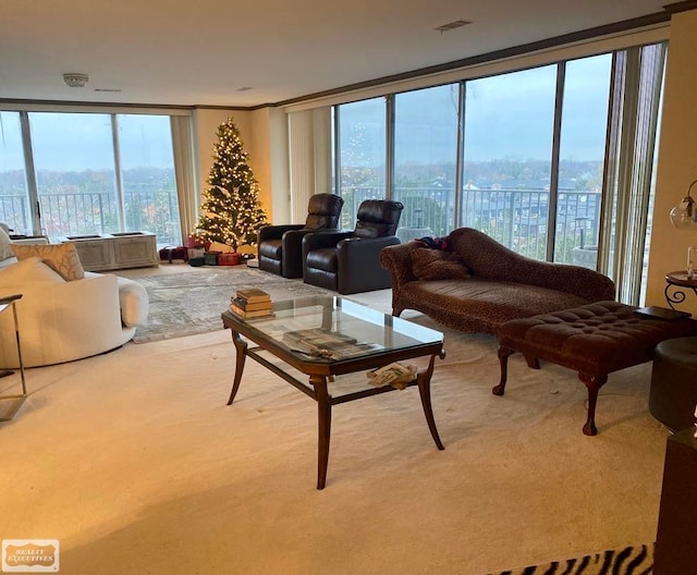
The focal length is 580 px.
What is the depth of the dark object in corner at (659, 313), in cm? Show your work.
Opposite edges: (634, 309), (690, 317)
Physical span ≈ 32.6 cm
Span in pixels = √((690 − 634)² + (317 − 309)²) = 57 px
Distance from the camera = focal length × physical span / span in pixels = 580 × 32.6 / 57 = 331.7 cm
